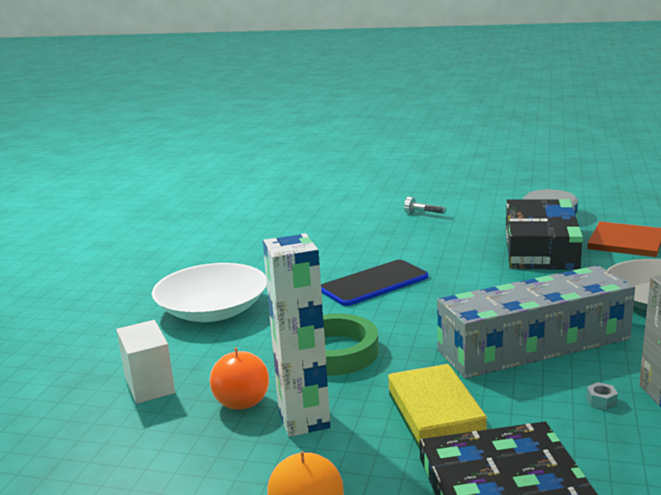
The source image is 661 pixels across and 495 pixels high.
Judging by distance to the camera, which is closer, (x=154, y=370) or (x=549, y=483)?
(x=549, y=483)

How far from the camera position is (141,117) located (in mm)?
2159

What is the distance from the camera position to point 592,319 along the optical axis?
0.883 metres

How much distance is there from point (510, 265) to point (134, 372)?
1.769ft

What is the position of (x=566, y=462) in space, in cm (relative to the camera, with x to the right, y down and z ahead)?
(20.1, 18.3, 68.4)

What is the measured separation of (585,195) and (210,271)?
67.6 centimetres

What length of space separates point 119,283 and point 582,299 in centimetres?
63.4

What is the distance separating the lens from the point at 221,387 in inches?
31.44

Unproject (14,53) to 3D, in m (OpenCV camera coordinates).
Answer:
(-1.397, -0.860, 3.548)

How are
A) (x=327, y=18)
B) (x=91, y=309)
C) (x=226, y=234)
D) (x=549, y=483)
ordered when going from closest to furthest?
(x=549, y=483)
(x=91, y=309)
(x=226, y=234)
(x=327, y=18)

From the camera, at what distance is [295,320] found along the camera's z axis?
2.402 feet

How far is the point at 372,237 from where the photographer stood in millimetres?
1251

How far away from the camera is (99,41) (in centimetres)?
376.1

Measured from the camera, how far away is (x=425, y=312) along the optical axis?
1.004 m

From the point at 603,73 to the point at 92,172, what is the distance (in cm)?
151.9

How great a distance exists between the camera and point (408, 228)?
4.184ft

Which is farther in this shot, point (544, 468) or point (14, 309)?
point (14, 309)
